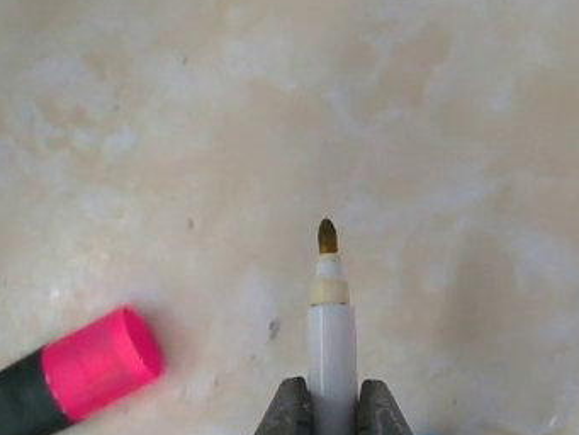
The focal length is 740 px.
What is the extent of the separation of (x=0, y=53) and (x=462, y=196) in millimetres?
169

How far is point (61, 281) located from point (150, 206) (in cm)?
4.0

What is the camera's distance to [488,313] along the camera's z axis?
0.215 m

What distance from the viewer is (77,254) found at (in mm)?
256

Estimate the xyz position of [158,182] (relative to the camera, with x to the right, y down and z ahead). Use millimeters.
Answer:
(-42, -11, 251)

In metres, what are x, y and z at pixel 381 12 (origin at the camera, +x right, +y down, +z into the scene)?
(0.029, -0.064, 0.236)

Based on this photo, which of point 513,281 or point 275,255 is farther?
point 275,255

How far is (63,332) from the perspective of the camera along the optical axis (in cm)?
25.4

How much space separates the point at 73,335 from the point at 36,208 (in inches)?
2.01

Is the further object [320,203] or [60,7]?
[60,7]

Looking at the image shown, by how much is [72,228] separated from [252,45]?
0.283 feet

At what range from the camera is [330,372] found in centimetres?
12.9

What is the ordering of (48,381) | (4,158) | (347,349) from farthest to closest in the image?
(4,158), (48,381), (347,349)

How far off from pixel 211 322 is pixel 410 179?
78 mm

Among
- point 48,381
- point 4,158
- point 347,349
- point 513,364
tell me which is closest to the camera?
point 347,349

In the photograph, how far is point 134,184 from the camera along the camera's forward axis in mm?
253

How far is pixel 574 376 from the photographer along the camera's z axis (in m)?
0.205

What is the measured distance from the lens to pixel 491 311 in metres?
0.215

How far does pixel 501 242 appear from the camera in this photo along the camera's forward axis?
8.52 inches

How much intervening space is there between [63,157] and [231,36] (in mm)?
71

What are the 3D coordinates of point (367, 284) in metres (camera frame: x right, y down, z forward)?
(0.025, 0.021, 0.226)

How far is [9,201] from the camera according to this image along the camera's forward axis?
0.266 m

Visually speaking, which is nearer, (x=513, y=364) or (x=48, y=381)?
(x=513, y=364)
